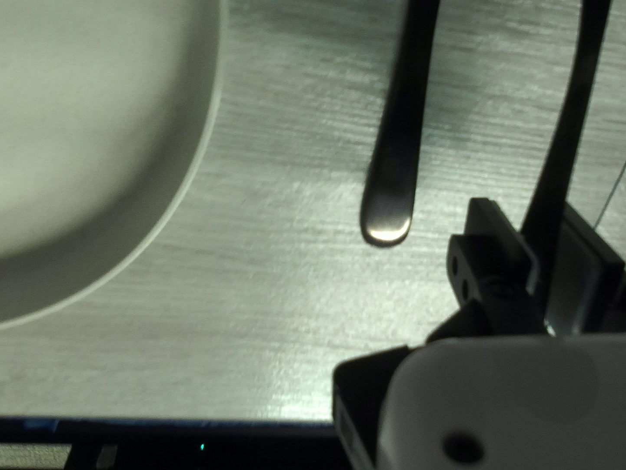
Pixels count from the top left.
Query: Along the viewing direction, how far away is the point at (156,148) in metres? Number only.
Result: 0.169
Query: Say whether the point at (441,166) sits closer to the lens than the point at (188,446) does. (Y/N)
Result: Y
Query: Which has the larger distance to the camera, the point at (624,395) or the point at (365,57)?
Result: point at (365,57)
Query: Does the point at (579,349) fall at a range of less than 0.15m from the camera? (Y/N)
Result: Y
Query: From the point at (188,446), how far is the point at (365,57) in metres? Number only.
Result: 0.220
Query: The point at (624,395) and the point at (441,166): distance in metres? Number only.
Result: 0.127
Query: What's the depth to the point at (543,399) in metres? Number only.
Result: 0.070
Query: How far is it from the point at (579,349) over to the point at (156,148) in metres? Number only.
Result: 0.145
